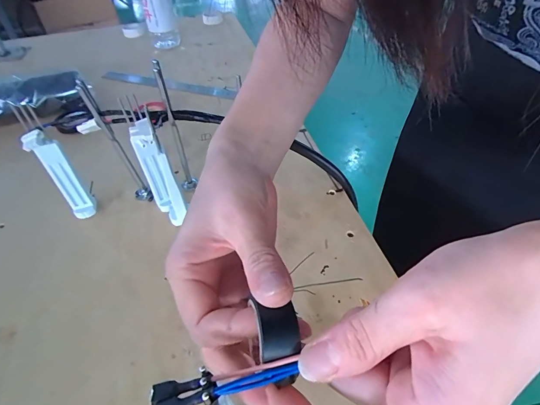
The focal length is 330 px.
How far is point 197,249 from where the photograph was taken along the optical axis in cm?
19.2

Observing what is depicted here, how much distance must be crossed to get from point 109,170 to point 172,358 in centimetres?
28.1

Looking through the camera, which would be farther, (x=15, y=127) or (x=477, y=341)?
(x=15, y=127)

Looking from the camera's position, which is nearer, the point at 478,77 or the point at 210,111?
the point at 478,77

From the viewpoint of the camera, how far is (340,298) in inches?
12.26

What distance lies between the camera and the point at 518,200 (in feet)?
1.576

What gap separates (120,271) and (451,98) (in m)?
0.521

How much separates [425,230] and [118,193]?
1.541 feet

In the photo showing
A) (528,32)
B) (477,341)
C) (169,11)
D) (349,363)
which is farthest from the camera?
(169,11)

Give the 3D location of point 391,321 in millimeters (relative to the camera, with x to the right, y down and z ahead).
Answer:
(47, 46, 127)

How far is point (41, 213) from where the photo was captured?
2.014 ft

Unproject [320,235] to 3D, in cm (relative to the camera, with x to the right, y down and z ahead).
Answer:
(5.6, 3.6, 36.3)

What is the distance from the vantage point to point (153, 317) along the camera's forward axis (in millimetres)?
309

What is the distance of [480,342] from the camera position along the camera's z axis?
114 millimetres

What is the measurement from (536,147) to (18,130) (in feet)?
2.718

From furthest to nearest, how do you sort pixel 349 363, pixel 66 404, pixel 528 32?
pixel 66 404, pixel 528 32, pixel 349 363

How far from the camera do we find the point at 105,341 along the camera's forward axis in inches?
11.56

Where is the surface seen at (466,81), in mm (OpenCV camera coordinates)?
(295, -181, 496)

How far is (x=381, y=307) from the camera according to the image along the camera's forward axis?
0.132 metres

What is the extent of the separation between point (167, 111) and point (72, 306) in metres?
0.212

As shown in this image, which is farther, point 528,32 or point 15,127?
point 15,127

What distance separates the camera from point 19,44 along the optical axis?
99.6cm

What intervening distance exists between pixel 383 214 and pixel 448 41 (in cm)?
28.0
